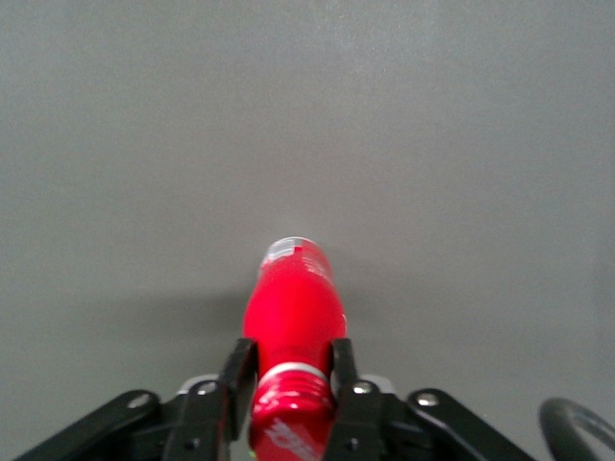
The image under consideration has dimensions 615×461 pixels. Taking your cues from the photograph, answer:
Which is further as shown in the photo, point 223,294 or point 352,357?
point 223,294

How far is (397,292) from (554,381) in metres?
0.162

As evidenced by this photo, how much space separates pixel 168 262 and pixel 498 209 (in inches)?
10.09

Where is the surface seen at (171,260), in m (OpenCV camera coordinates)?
(-0.107, 0.023, 0.281)

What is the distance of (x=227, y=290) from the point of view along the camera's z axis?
28.7 cm

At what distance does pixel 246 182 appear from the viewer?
27.4 centimetres

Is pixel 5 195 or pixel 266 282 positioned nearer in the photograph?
pixel 266 282

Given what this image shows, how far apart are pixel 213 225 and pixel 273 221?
45 mm

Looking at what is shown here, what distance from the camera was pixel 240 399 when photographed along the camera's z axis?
125 millimetres

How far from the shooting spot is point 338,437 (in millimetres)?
79

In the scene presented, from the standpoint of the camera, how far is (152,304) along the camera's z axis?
0.937ft

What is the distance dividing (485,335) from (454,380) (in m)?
0.047

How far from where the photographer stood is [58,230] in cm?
27.4

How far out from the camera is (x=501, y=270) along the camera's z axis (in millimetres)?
293

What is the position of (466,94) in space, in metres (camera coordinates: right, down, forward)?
(0.112, -0.099, 0.267)

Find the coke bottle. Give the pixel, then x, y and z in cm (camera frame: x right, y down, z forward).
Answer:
[292,303], at (-0.8, 3.0, 15.7)

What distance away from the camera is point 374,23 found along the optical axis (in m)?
0.254

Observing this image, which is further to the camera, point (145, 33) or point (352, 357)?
point (145, 33)
